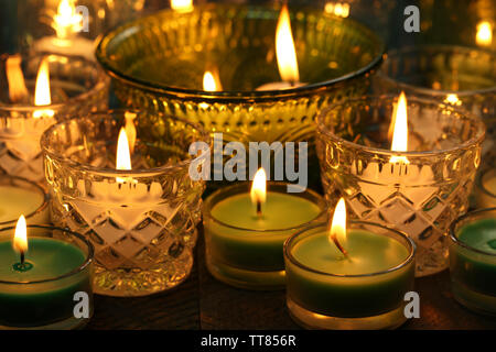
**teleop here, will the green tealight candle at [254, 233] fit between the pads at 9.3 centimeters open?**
Yep

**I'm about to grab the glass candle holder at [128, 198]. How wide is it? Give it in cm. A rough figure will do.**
Around 6 centimeters

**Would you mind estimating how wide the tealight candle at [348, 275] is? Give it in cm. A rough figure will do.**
Around 4 centimeters

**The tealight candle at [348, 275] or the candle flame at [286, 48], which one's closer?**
The tealight candle

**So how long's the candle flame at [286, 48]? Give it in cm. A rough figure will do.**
Around 3 centimeters

